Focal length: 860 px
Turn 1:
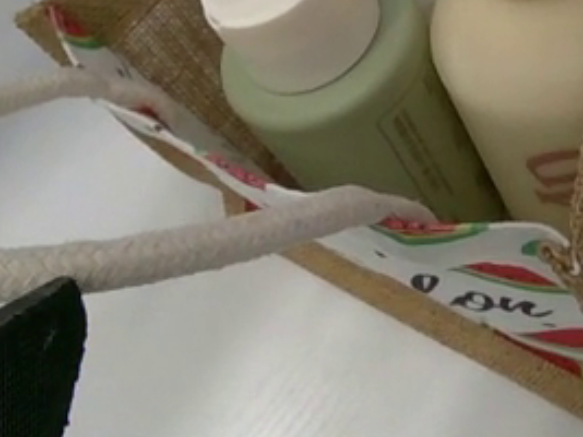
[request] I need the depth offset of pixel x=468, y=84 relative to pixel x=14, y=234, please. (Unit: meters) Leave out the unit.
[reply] -0.221
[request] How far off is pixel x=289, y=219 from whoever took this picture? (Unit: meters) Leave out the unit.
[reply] 0.174
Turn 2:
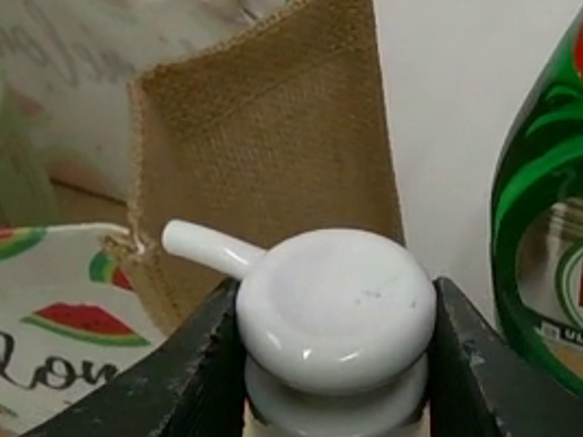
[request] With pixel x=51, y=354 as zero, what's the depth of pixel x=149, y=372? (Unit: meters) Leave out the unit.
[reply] -0.131
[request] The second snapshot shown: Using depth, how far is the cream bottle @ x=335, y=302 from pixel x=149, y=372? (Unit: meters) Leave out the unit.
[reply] 0.036
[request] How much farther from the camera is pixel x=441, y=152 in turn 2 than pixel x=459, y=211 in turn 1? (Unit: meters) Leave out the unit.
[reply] 0.087
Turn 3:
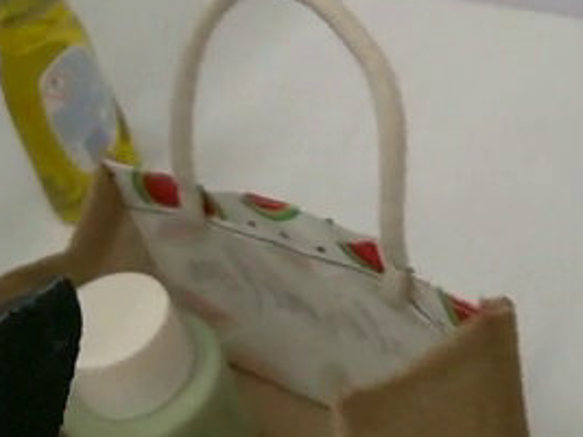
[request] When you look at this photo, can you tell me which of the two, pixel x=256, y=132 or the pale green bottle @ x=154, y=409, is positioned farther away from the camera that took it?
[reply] pixel x=256, y=132
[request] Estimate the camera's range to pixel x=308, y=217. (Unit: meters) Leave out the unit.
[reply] 0.353
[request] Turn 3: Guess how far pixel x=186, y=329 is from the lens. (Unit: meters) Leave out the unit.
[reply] 0.359
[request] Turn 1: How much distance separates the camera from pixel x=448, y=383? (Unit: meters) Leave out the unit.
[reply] 0.331
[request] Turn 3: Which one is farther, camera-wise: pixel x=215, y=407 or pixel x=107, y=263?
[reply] pixel x=107, y=263
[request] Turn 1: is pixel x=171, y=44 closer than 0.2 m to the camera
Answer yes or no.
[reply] No
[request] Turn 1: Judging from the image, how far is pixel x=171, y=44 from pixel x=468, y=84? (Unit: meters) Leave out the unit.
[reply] 0.119
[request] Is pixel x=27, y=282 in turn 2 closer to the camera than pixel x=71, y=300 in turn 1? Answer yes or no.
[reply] No
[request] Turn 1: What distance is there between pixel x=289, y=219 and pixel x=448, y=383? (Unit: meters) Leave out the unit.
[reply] 0.180
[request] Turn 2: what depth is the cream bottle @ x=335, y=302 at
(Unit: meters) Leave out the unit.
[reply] 0.130
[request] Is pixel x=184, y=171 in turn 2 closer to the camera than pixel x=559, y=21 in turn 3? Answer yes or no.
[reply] Yes
